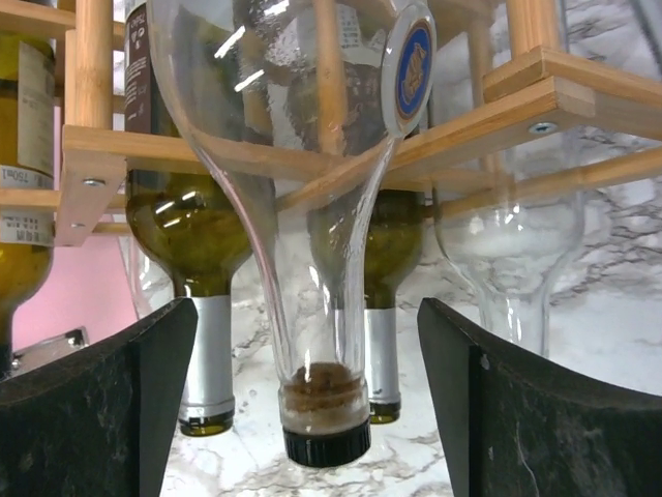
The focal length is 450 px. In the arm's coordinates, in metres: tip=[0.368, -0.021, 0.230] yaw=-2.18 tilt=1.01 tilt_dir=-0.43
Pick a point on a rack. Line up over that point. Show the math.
Rack: at (318, 184)
Spot straight below the gripper: (308, 308)
Gap right in the image: about 0.010 m
Gap up in the image: about 0.036 m
Image right, in the arm's axes = (cos(yaw), sin(yaw)) = (cos(-2.18), sin(-2.18)) = (-0.572, -0.820)
Image up, in the arm's axes = (-sin(yaw), cos(yaw)) = (0.820, -0.572)
Move = gap right * image right + gap up * image up = 0.010 * (-0.572, -0.820) + 0.036 * (0.820, -0.572) = (0.024, -0.029) m
Target = tip + move = (0.368, -0.021) + (0.024, -0.029) = (0.392, -0.050) m
Distance to move = sqrt(0.024^2 + (-0.029)^2) = 0.038 m
Lined up before the move (within 0.02 m)? 0.038 >= 0.02, so no
